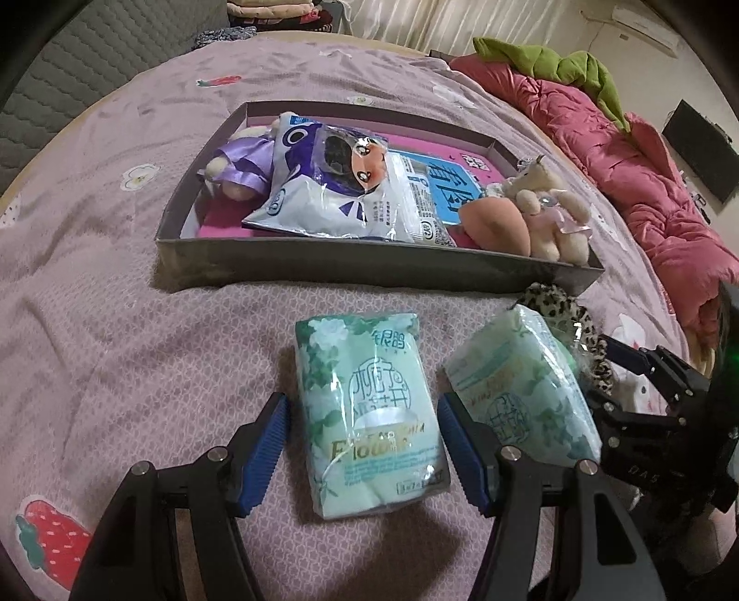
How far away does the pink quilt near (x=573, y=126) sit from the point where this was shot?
52.0 centimetres or so.
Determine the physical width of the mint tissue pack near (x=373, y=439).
Probably around 4.6 centimetres.
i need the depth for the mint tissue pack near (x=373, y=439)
9.0 centimetres.
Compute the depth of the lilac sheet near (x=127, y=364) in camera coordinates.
9.3 centimetres.
